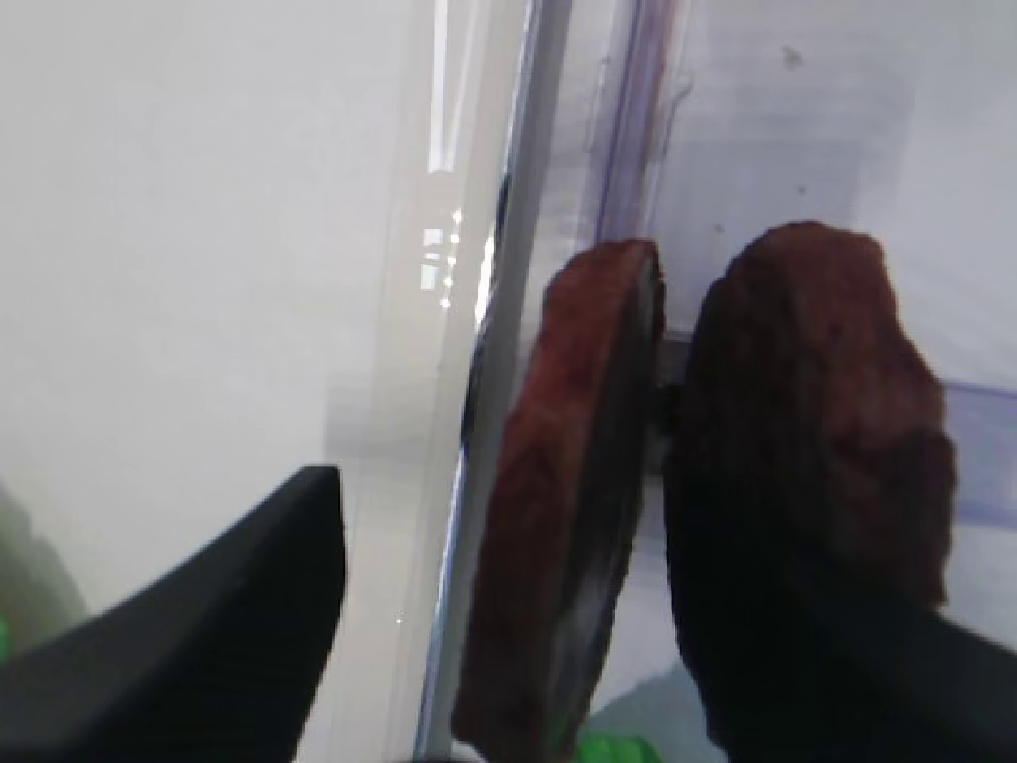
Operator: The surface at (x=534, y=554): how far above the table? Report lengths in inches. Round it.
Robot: Its height is 3 inches.
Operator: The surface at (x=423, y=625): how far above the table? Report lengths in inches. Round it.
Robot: Its height is 0 inches.
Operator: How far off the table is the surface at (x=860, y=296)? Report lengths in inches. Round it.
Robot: Its height is 3 inches.
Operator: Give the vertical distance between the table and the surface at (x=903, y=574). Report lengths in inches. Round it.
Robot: Its height is 4 inches.
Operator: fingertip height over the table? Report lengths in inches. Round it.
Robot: I'd estimate 3 inches.
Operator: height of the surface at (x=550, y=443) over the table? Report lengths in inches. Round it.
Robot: Its height is 3 inches.
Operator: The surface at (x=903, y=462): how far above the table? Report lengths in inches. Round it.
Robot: It's 4 inches up.
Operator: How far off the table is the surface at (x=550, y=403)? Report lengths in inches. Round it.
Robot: Its height is 3 inches.
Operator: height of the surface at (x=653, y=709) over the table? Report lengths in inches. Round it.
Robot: Its height is 0 inches.
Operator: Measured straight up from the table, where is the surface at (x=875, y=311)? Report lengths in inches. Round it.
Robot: Its height is 3 inches.
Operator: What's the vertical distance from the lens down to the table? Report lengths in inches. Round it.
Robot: The camera is at 7 inches.
